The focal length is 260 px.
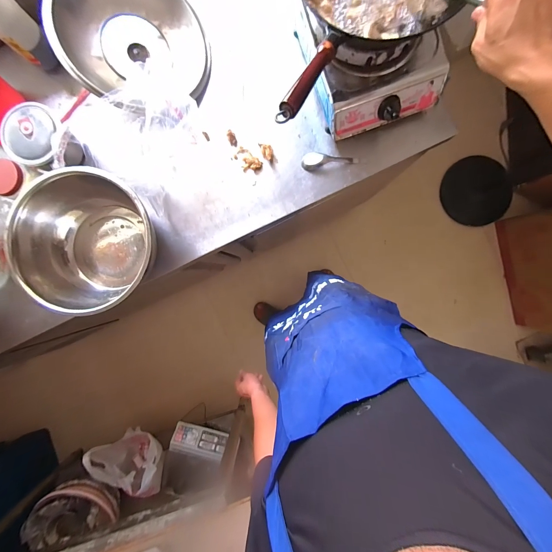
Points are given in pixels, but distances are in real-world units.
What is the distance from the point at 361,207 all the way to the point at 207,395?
4.973 ft

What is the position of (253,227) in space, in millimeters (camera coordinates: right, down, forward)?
(-63, -135, 717)

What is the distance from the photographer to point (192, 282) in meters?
1.545

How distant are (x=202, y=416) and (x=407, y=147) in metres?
1.489

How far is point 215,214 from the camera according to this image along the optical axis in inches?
28.06

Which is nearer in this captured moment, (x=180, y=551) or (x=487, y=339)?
(x=180, y=551)

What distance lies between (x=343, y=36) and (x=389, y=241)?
3.942 ft

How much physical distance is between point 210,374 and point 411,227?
4.965 ft

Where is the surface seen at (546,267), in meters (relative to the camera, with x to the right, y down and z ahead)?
(1.301, -0.039, 1.252)

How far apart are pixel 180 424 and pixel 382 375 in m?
1.362

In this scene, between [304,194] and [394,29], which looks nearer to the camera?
[394,29]

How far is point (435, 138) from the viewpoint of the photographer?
713 millimetres

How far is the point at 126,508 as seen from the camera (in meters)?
1.323

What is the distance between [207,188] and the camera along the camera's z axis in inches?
27.99

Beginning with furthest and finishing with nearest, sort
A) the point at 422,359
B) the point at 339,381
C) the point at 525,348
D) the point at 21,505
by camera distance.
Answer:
1. the point at 525,348
2. the point at 21,505
3. the point at 339,381
4. the point at 422,359

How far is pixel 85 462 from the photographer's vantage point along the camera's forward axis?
112.4 cm

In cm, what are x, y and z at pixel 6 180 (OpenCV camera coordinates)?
(-60.8, -21.6, 58.6)

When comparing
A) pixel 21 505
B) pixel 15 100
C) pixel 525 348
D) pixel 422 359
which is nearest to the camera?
pixel 422 359

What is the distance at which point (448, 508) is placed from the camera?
16.7 centimetres

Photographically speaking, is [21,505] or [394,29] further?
[21,505]

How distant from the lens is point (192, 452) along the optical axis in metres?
1.265

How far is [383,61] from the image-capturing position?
0.577m

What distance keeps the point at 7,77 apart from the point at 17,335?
2.298 ft
